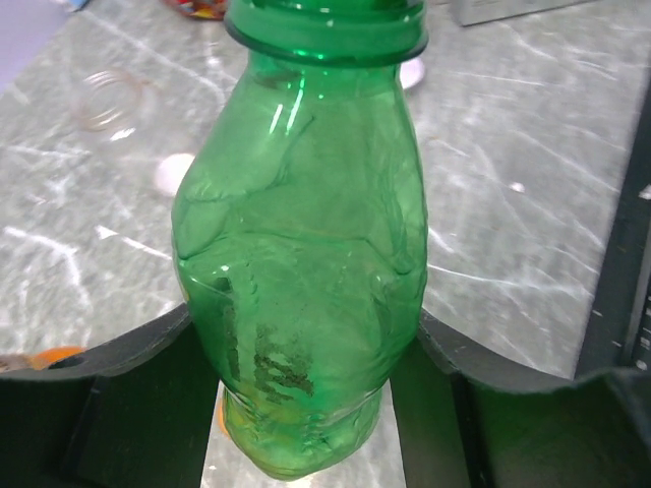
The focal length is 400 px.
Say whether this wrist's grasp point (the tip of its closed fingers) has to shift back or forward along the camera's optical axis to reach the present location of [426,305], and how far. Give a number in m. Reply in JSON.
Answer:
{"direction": "forward", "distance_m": 0.157}

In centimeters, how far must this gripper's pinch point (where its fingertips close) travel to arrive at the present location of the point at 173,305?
23.6

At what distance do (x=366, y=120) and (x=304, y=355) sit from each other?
0.05 m

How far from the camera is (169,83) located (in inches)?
18.25

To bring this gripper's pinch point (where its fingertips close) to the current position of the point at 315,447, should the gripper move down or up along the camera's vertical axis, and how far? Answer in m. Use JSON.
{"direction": "down", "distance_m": 0.041}

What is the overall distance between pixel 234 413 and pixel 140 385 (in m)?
0.04

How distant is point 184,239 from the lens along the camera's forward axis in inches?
3.18

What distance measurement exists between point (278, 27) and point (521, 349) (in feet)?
0.94

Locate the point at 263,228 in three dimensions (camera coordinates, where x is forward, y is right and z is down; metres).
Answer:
(0.074, -0.011, -0.003)

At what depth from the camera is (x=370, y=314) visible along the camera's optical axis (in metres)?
0.08

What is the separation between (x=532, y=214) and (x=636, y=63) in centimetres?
18.8

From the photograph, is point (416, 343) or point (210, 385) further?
point (210, 385)

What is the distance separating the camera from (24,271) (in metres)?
0.39

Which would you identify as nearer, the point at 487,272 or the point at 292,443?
the point at 292,443

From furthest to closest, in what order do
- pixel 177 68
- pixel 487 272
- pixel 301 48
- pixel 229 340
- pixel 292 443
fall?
pixel 177 68 > pixel 487 272 > pixel 292 443 > pixel 229 340 > pixel 301 48

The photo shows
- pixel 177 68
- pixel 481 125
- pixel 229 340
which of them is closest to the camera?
pixel 229 340

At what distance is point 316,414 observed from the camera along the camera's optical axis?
0.312 ft

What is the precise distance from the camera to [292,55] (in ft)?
0.21

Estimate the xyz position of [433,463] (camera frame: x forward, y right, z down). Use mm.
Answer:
(81, 22, 44)

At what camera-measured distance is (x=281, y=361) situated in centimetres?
8.4

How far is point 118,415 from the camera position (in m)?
0.07

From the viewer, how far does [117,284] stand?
365mm

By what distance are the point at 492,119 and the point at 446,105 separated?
0.04 meters

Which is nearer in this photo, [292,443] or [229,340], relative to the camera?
[229,340]

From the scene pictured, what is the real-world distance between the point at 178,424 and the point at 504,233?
29.2 centimetres

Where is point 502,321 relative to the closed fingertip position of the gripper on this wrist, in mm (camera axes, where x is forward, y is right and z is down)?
(143, 138, 38)

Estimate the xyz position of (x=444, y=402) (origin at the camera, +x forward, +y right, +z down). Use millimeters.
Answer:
(73, 22, 29)
